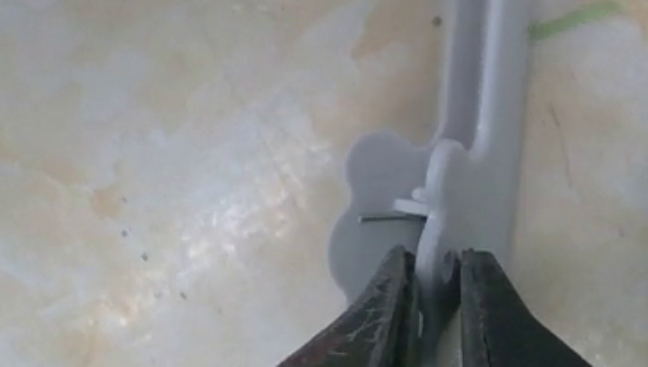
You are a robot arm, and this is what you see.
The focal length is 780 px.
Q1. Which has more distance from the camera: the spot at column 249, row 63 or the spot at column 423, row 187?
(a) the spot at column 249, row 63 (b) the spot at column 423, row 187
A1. (a) the spot at column 249, row 63

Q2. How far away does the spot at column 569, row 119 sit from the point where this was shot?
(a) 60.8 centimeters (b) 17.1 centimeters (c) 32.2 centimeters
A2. (b) 17.1 centimeters

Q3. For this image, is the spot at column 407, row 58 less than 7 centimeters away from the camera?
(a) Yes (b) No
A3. (b) No

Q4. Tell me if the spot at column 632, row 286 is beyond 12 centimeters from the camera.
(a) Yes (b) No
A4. (a) Yes

